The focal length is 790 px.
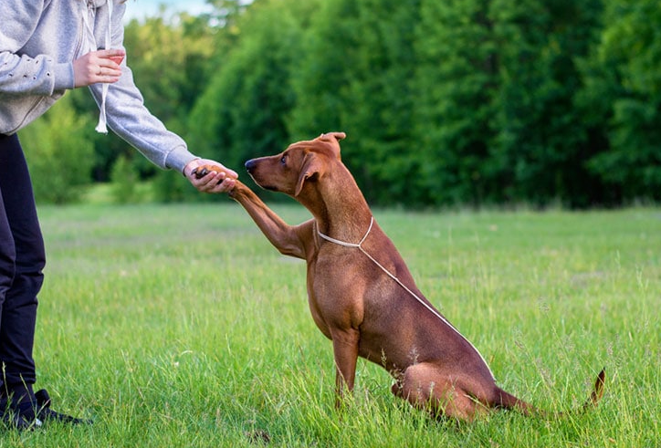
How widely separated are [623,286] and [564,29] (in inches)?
927

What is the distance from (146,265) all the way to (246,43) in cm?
4031

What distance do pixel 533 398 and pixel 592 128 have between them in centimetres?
2692

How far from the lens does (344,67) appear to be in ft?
122

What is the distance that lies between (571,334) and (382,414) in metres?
1.85

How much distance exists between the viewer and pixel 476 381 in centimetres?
385

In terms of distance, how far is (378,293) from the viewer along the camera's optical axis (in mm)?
3989

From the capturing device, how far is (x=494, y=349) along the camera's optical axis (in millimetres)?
5375

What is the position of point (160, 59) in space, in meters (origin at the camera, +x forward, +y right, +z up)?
(68.31, -14.71, 14.20)

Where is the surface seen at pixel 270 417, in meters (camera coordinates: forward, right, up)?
(4.16, -0.31, -1.01)

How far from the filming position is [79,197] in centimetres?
4895

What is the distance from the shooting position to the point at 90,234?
18.3 metres

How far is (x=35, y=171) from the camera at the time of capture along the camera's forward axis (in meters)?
46.9

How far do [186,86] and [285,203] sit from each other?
32.8 meters

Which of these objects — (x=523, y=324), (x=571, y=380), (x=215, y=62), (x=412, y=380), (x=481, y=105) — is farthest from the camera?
(x=215, y=62)

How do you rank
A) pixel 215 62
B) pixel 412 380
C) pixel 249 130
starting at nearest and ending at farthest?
pixel 412 380, pixel 249 130, pixel 215 62

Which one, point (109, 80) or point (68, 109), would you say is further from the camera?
point (68, 109)

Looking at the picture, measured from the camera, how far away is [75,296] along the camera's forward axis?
827 centimetres

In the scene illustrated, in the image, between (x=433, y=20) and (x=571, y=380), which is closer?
(x=571, y=380)

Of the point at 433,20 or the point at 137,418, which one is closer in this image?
the point at 137,418

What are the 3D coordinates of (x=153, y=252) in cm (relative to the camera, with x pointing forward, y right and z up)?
(1321, -294, -47)

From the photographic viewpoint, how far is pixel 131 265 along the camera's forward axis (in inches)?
443

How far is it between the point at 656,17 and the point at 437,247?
1592 cm
